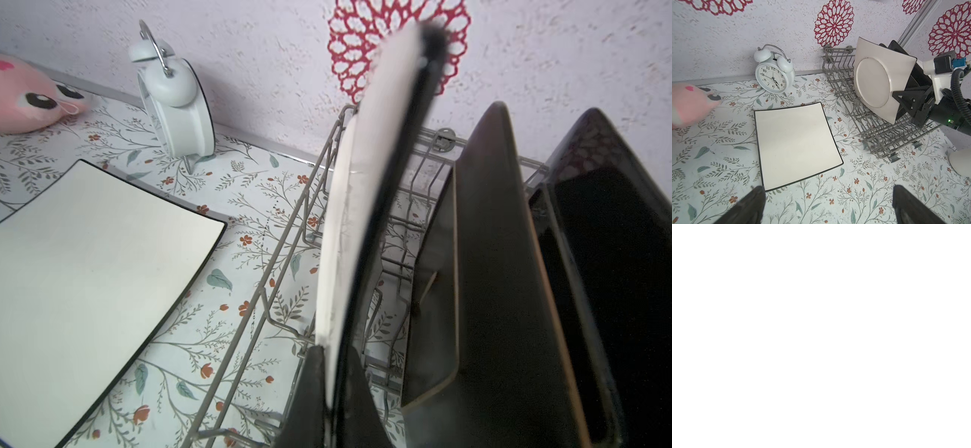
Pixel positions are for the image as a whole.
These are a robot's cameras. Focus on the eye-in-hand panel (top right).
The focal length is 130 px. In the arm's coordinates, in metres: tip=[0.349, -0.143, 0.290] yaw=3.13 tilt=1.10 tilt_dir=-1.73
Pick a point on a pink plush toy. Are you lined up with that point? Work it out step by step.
Pink plush toy: pixel (682, 106)
Spot straight below the gripper: (796, 210)
Error right in the image ≈ -0.275 m
Error up in the image ≈ 0.177 m
Image right, in the arm's axes = (cos(yaw), sin(yaw)) = (cos(3.13), sin(3.13)) = (-1.000, 0.012)
Image up, in the arm's axes = (-sin(yaw), cos(yaw)) = (-0.012, -1.000)
Move = error right × image right + error up × image up = -0.275 × (-1.000, 0.012) + 0.177 × (-0.012, -1.000) = (0.273, -0.180) m
Goal = tip + move = (0.349, -0.143) + (0.273, -0.180) = (0.622, -0.323) m
Distance to move = √(0.273² + (-0.180)²) = 0.327 m
Lined up (within 0.02 m)? 0.327 ≥ 0.02, so no
